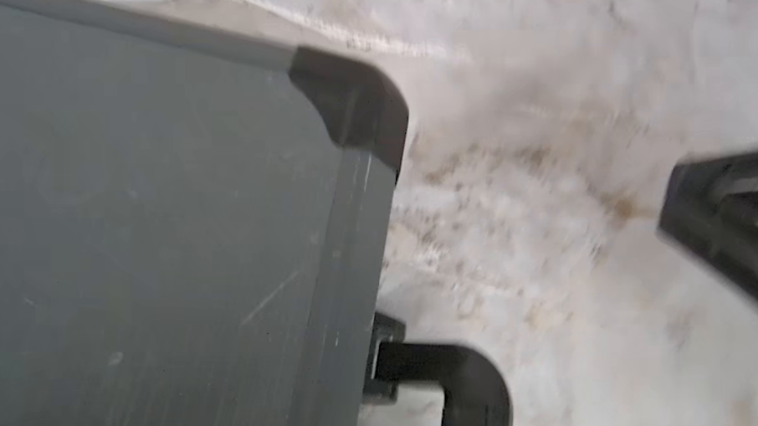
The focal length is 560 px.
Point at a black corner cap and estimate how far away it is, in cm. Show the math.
Pixel: (351, 93)
Edges: (290, 71), (406, 131)
Apparent size = √((406 - 290)² + (131 - 71)²) = 131 px
Real size ≈ 5.0 cm
Depth = focal length × real size / apparent size = 560 × 5.0 / 131 = 21.4 cm
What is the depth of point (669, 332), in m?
0.32
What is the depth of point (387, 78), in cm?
22.4
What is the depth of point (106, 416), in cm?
16.3
